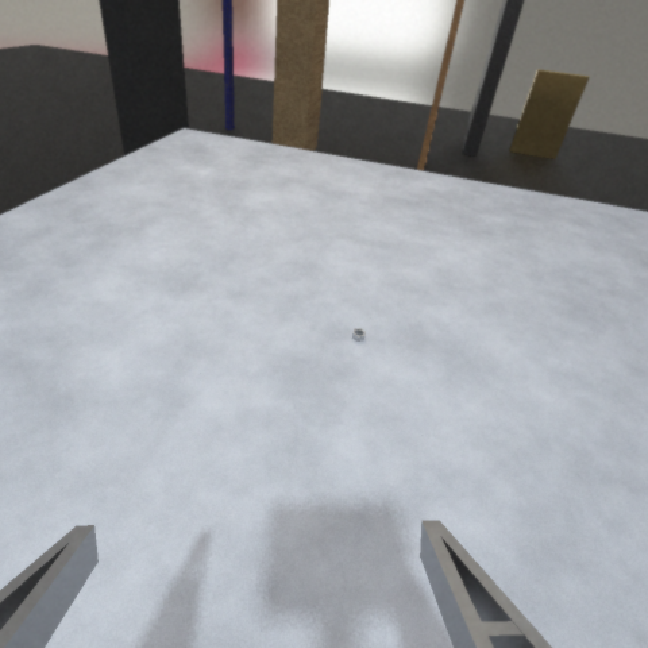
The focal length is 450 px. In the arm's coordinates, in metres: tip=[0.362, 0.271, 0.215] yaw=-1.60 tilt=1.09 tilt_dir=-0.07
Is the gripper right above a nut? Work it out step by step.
Nut: pixel (358, 335)
Where the gripper would land, going straight down: below the picture
Error right in the picture: about 0.063 m
Error up in the picture: about 0.218 m
Picture right, in the arm's axes = (cos(yaw), sin(yaw)) = (cos(-1.60), sin(-1.60)) = (-0.029, -1.000)
Picture up, in the arm's axes = (-sin(yaw), cos(yaw)) = (1.000, -0.029)
Move = error right * picture right + error up * picture up = 0.063 * (-0.029, -1.000) + 0.218 * (1.000, -0.029) = (0.216, -0.069) m
Target = tip + move = (0.362, 0.271) + (0.216, -0.069) = (0.578, 0.202) m
Distance to move = sqrt(0.216^2 + (-0.069)^2) = 0.227 m
Lined up (within 0.02 m)? 0.227 >= 0.02, so no
